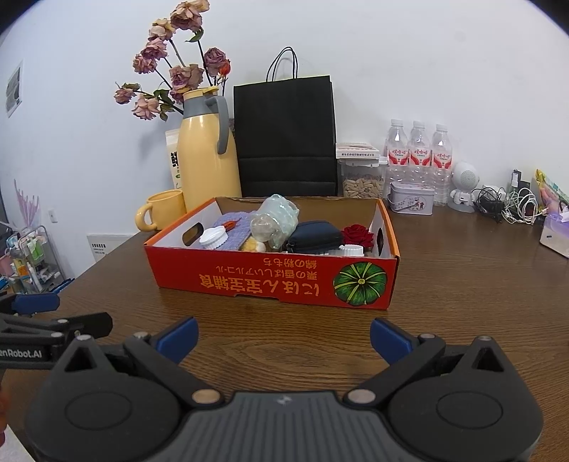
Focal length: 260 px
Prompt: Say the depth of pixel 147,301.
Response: Roughly 13.2 in

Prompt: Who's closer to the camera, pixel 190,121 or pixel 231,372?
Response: Pixel 231,372

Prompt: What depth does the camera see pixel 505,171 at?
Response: Roughly 21.7 in

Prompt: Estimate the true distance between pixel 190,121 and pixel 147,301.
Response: Roughly 15.3 in

